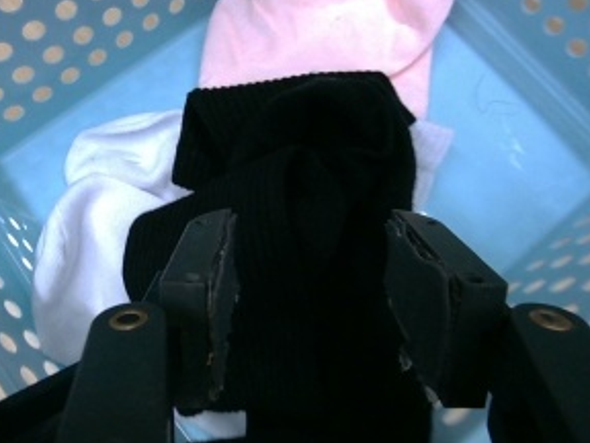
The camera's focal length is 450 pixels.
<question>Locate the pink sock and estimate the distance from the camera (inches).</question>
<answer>(330,23), 8.7 in</answer>
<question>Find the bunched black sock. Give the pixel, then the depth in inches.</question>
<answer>(300,146), 6.0 in</answer>
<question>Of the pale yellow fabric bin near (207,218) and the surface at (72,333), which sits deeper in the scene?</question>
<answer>I can't see the pale yellow fabric bin here.</answer>
